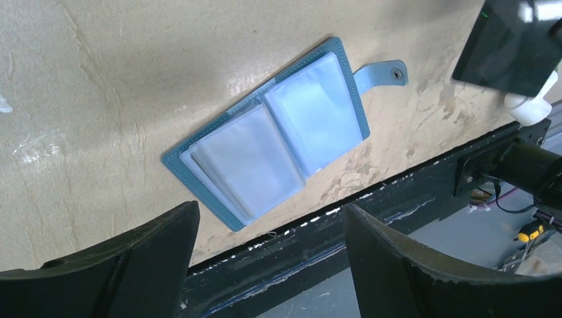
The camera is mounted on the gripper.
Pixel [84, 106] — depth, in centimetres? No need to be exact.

16cm.

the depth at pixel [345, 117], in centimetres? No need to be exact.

That's 24cm.

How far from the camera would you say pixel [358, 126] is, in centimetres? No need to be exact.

Approximately 26cm.

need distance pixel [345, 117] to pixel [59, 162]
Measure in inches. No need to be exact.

Around 8in.

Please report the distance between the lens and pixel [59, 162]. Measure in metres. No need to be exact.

Approximately 0.17m.

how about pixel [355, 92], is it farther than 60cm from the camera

nope

